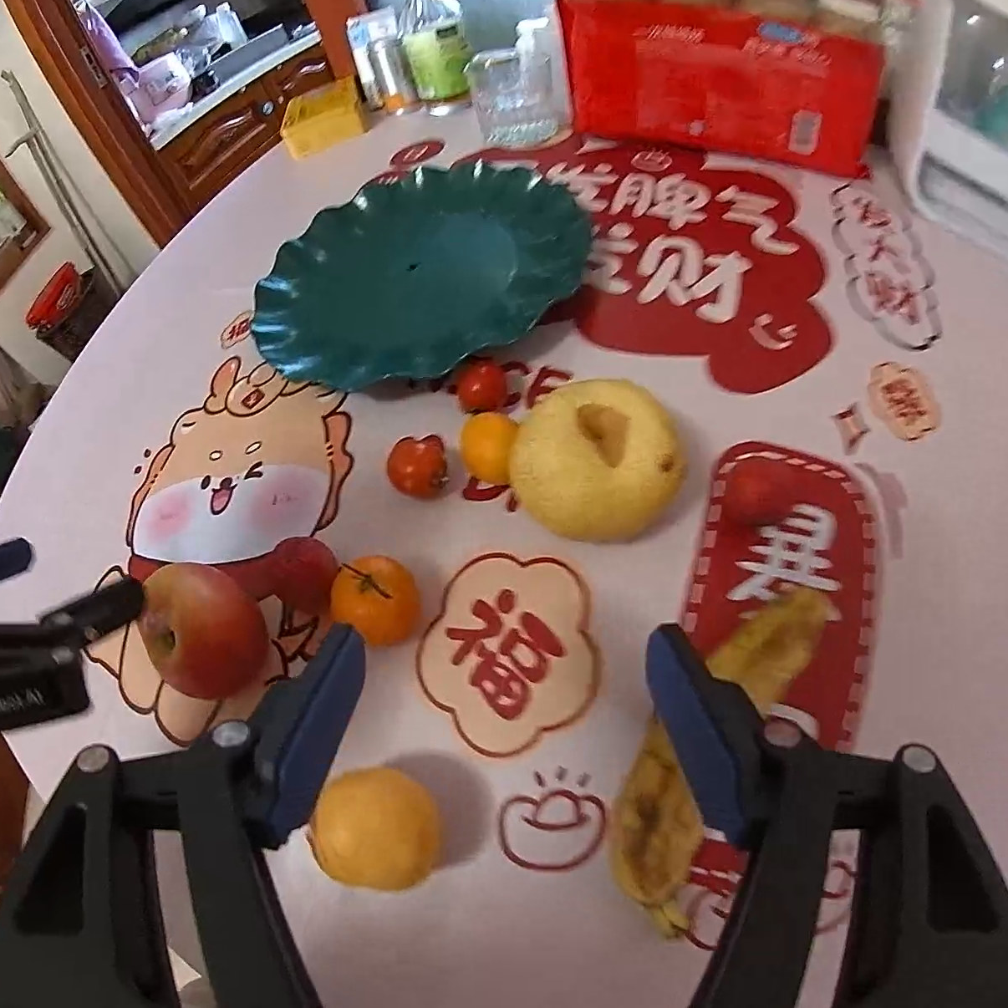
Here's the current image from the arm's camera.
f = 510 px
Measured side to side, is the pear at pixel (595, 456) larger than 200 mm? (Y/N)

N

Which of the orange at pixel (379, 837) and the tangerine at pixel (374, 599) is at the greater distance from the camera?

The more distant is the tangerine.

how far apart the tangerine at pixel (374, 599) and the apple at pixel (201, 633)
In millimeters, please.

~81 mm

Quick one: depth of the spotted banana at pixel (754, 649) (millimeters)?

Approximately 167 mm.

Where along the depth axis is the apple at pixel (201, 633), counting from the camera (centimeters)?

Looks like 18.7 cm.

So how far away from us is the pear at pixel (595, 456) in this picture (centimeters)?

It's 18.6 cm away.

